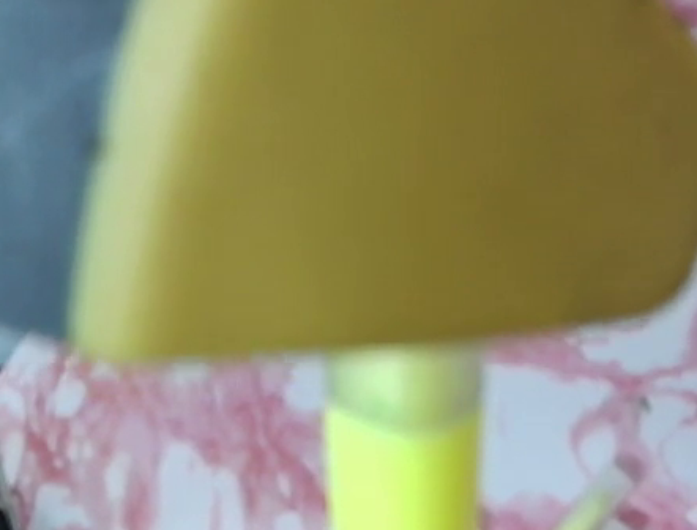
Which is further into the scene, the yellow barrel at [401, 524] or the surface at [103, 492]?
the surface at [103, 492]
The surface at [685, 518] or the surface at [510, 475]: which one is nearer the camera?
the surface at [685, 518]
From the camera's viewpoint, is the surface at [111, 467] closer in than the surface at [324, 478]? True or false?
false
depth of the surface at [62, 376]
0.505 m
Check whether the distance from the camera to the surface at [232, 380] is below 0.21 m. True or false?
false
